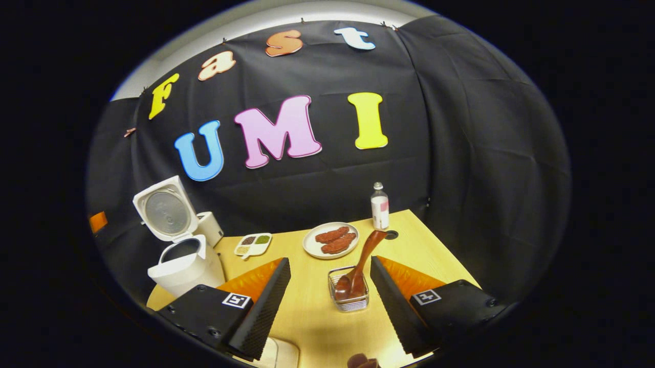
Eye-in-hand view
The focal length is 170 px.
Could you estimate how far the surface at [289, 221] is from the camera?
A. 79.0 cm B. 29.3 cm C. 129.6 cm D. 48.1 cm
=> A
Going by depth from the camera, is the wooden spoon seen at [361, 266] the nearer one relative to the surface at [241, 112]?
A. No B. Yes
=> B
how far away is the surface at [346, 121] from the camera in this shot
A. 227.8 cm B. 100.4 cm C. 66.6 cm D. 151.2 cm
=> C
